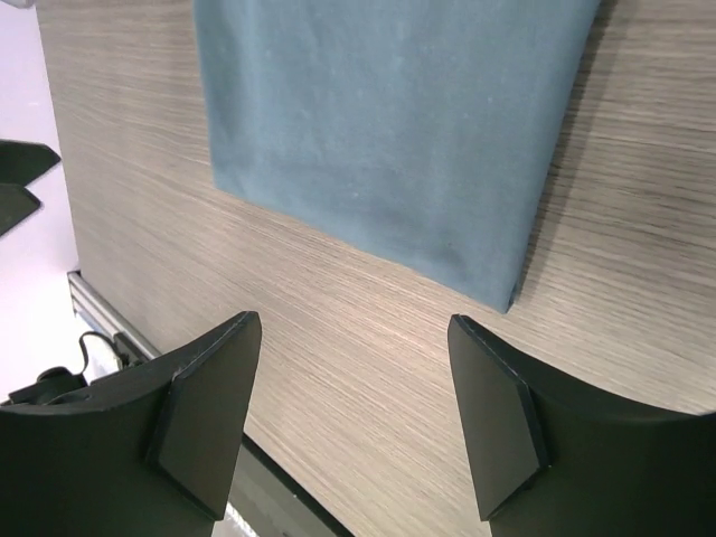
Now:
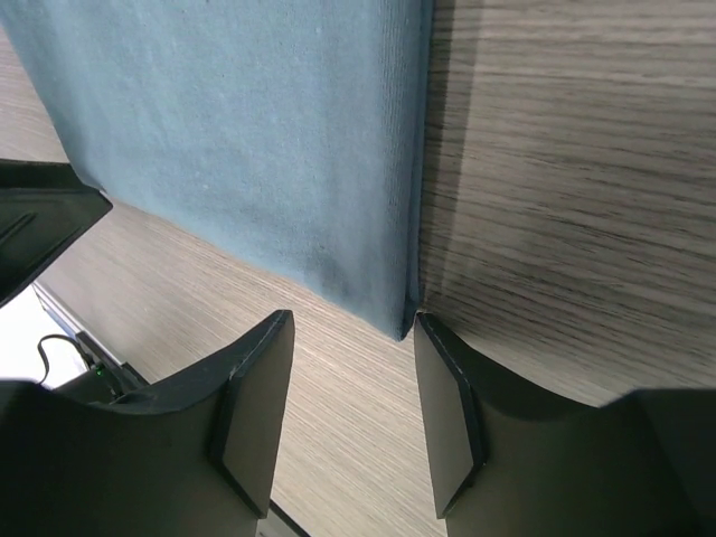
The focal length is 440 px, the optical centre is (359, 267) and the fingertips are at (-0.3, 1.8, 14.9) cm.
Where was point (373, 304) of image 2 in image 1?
[490, 285]
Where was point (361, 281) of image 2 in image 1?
[482, 269]
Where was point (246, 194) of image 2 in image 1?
[392, 202]
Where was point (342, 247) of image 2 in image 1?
[469, 244]
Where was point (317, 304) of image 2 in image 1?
[421, 294]
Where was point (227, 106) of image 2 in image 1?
[393, 140]
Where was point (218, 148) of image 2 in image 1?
[374, 167]
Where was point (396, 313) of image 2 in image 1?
[508, 292]
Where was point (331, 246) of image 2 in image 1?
[458, 243]
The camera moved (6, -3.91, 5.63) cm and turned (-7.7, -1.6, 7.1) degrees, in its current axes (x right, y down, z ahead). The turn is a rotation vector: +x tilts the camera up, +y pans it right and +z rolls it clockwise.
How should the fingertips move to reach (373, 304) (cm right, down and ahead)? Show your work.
Same point in image 1: (490, 285)
Lens distortion: small
Corrected for the turn = (490, 285) rotated by (7.7, 1.6, -7.1) degrees = (502, 208)
Disparity in x = 502 - 373 = 129 px
Pixels from centre = 502 - 359 = 143 px
Depth = (focal length * move right - pixels from centre * move ahead) / disparity = (440 * 6 - 143 * 5.63) / 129 = (2640 - 805.09) / 129 = 1834.91 / 129 = 14.2 cm
Right of the camera = (x - centre x) * depth / focal length = (373 - 359) * 14.2 / 440 = 0.5 cm
Down from the camera = (y - centre y) * depth / focal length = (304 - 267) * 14.2 / 440 = 1.2 cm
Offset = (right, down, depth) - fingertips = (0.5, 1.2, 14.2) - (-0.3, 1.8, 14.9) = (0.8, -0.6, -0.7) cm
If I closed now, would that point be between the fingertips? yes
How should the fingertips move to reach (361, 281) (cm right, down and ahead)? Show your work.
Same point in image 1: (482, 269)
Lens distortion: small
Corrected for the turn = (482, 269) rotated by (7.7, 1.6, -7.1) degrees = (492, 193)
Disparity in x = 492 - 361 = 131 px
Pixels from centre = 492 - 359 = 133 px
Depth = (focal length * move right - pixels from centre * move ahead) / disparity = (440 * 6 - 133 * 5.63) / 131 = (2640 - 748.79) / 131 = 1891.21 / 131 = 14.4 cm
Right of the camera = (x - centre x) * depth / focal length = (361 - 359) * 14.4 / 440 = 0.1 cm
Down from the camera = (y - centre y) * depth / focal length = (281 - 267) * 14.4 / 440 = 0.5 cm
Offset = (right, down, depth) - fingertips = (0.1, 0.5, 14.4) - (-0.3, 1.8, 14.9) = (0.4, -1.3, -0.5) cm
If I closed now, would that point be between the fingertips? maybe
